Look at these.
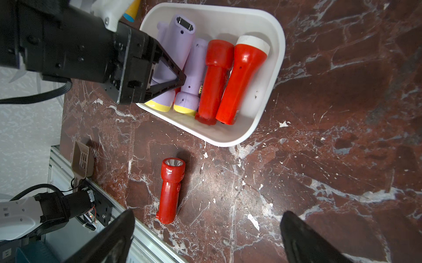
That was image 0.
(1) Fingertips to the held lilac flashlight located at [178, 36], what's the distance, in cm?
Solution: about 20.4 centimetres
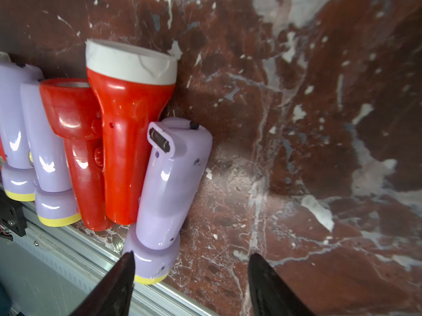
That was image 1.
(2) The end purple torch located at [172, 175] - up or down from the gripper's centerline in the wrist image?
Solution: up
